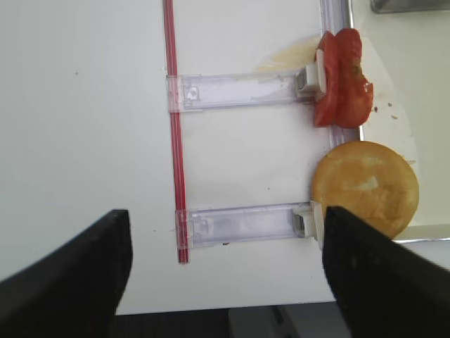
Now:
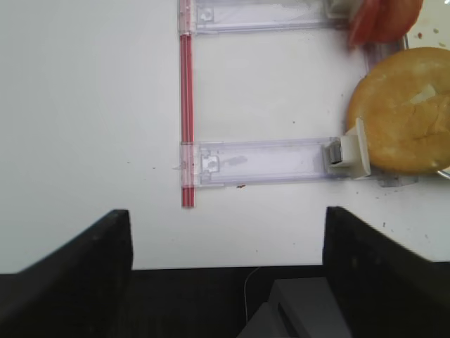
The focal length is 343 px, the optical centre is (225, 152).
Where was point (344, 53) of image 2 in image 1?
[311, 126]
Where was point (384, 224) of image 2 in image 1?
hidden
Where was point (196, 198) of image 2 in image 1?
[190, 255]
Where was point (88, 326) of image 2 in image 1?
on the gripper
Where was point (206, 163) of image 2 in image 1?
[197, 226]
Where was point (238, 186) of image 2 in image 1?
[223, 244]
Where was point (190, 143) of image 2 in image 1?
[183, 210]
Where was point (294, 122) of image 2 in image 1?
[269, 188]
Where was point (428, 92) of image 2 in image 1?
[372, 183]
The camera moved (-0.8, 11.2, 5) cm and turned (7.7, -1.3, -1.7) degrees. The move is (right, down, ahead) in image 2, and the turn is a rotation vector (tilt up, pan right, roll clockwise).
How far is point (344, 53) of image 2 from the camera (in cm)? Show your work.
In image 1: (311, 126)
Lens distortion: small
Without the rotation = (311, 126) rotated by (-7.7, 1.3, 1.7) degrees = (319, 175)
Shift in y = 175 − 53 = 122 px
Pixels from centre = 175 − 152 = 23 px
Depth = (focal length × move down − pixels from centre × move ahead) ÷ shift = (343 × 11.2 − 23 × 5) ÷ 122 = (3841.6 − 115) ÷ 122 = 3726.6 ÷ 122 = 30.5 cm
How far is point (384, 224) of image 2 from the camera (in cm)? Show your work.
In image 1: hidden, so can't triangulate
Depth ≈ 28.2 cm
